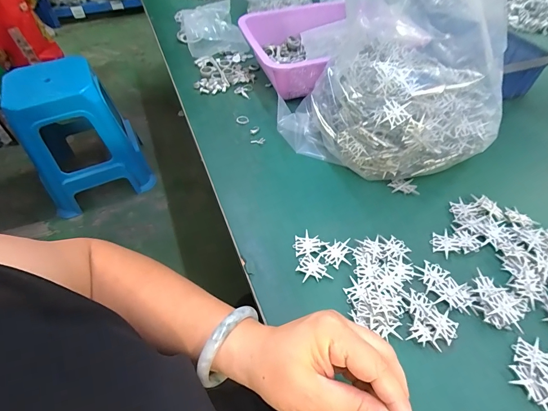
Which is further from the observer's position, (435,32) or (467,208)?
(435,32)

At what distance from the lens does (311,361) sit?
0.21 m

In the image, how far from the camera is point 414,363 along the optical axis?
0.29m

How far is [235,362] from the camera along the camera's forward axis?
23.0cm

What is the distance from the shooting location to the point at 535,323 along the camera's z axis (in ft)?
1.03

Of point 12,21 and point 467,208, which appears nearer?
point 467,208

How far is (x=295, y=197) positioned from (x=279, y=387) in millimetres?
257

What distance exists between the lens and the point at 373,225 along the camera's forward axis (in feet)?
1.31

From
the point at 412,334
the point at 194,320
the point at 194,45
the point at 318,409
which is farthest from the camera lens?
the point at 194,45

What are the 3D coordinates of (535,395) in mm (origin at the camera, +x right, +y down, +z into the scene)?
(224, 162, 275)

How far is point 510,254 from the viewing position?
1.175 ft

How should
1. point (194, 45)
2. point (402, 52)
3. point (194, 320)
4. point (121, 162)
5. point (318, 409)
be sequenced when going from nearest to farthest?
point (318, 409) → point (194, 320) → point (402, 52) → point (194, 45) → point (121, 162)

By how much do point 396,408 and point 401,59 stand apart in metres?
0.41

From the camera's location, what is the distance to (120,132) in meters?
1.20

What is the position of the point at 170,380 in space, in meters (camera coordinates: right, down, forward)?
(-0.068, 0.114, 0.208)

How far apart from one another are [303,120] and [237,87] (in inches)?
7.12

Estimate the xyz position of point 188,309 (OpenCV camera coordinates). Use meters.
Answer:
(-0.073, 0.088, 0.270)

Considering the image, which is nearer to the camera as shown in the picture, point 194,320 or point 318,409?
point 318,409

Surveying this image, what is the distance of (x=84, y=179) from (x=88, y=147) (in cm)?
39.1

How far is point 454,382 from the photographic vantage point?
28.5cm

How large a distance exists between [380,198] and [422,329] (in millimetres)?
176

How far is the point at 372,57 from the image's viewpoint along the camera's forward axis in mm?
440

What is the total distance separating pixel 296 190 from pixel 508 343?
27.7 centimetres
